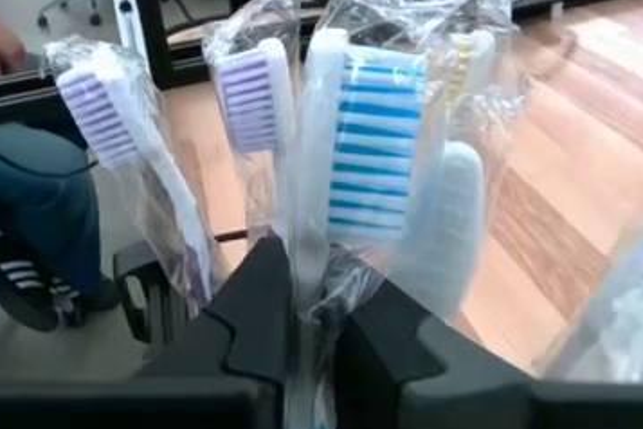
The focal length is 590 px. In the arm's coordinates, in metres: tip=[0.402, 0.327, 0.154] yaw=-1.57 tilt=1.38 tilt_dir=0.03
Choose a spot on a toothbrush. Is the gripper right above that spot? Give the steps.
Toothbrush: pixel (96, 89)
Going straight down, the gripper lands: below the picture
Offset right in the picture ≈ -0.040 m
Offset up in the picture ≈ 0.039 m
Picture right, in the arm's axes = (cos(yaw), sin(yaw)) = (cos(-1.57), sin(-1.57)) = (0.001, -1.000)
Picture up, in the arm's axes = (-sin(yaw), cos(yaw)) = (1.000, 0.001)
Move = offset right × picture right + offset up × picture up = -0.040 × (0.001, -1.000) + 0.039 × (1.000, 0.001) = (0.039, 0.040) m
New position = tip + move = (0.402, 0.327) + (0.039, 0.040) = (0.441, 0.367) m
Distance to move = √(0.039² + 0.040²) = 0.056 m
Lined up (within 0.02 m)? 0.056 ≥ 0.02, so no
